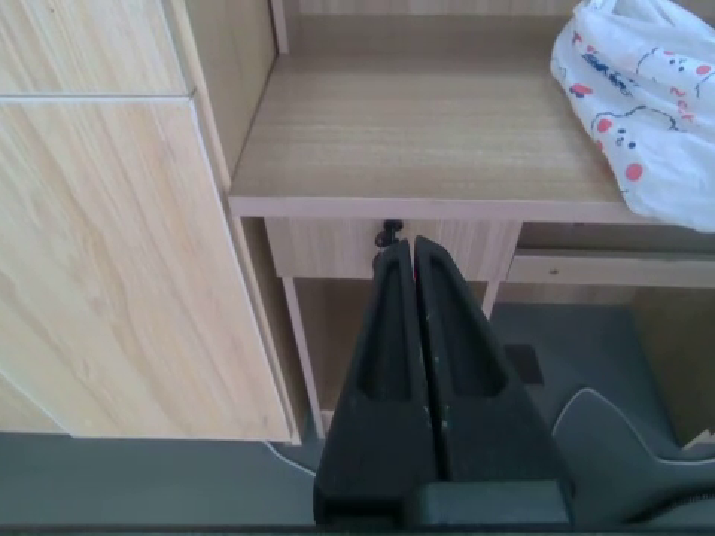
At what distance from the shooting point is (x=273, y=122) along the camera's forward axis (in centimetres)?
62.1

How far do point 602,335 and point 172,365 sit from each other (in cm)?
102.7

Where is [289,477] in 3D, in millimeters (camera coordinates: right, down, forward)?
(-140, 440, 1005)

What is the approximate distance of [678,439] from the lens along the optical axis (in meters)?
1.05

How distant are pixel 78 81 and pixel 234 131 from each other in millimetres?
161

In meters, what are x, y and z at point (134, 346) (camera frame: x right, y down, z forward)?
(-0.340, 0.121, 0.743)

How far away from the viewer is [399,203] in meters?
0.53

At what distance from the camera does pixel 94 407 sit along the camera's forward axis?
0.89m

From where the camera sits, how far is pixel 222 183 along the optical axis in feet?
1.76

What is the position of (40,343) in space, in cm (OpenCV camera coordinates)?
(-48.2, 11.6, 74.0)

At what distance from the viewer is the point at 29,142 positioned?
485 mm

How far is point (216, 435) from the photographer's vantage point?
3.191 feet

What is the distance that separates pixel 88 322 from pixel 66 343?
7.7 centimetres

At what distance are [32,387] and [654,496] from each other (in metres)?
1.22

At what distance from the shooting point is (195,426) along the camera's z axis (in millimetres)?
945

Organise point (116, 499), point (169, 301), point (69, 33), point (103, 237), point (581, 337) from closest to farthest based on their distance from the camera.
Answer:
point (69, 33), point (103, 237), point (169, 301), point (116, 499), point (581, 337)

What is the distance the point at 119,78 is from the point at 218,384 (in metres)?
0.54

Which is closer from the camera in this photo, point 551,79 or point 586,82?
point 586,82

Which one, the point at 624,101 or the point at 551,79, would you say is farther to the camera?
the point at 551,79

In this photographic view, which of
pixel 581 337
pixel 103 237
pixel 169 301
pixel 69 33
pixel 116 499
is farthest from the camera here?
pixel 581 337

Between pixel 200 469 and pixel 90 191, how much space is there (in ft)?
2.30

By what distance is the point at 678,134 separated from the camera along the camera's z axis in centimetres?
48.3

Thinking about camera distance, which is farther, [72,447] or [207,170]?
[72,447]
